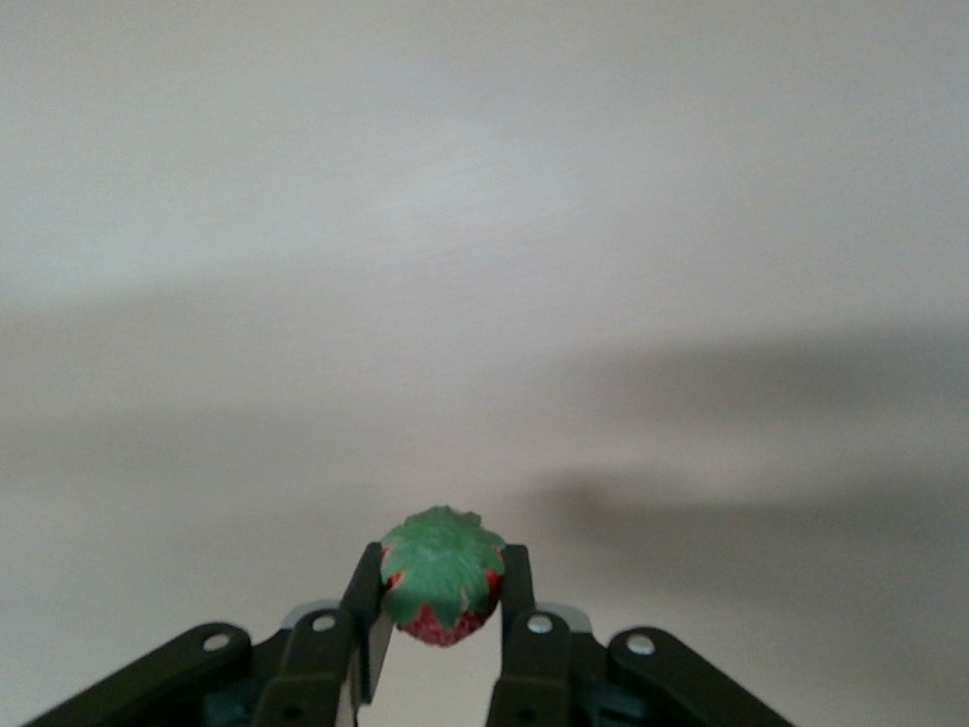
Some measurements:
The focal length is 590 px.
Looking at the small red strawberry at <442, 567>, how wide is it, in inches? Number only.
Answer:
1.1
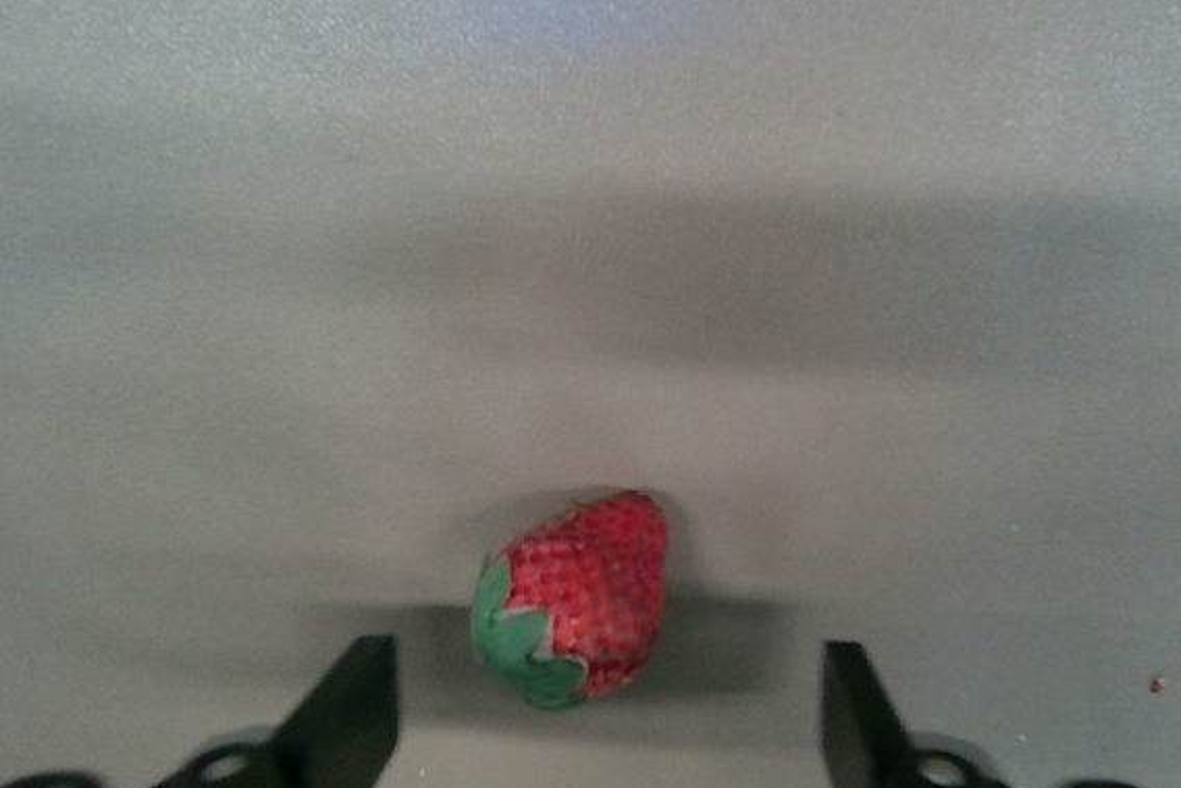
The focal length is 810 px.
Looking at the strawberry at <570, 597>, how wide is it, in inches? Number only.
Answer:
1.4
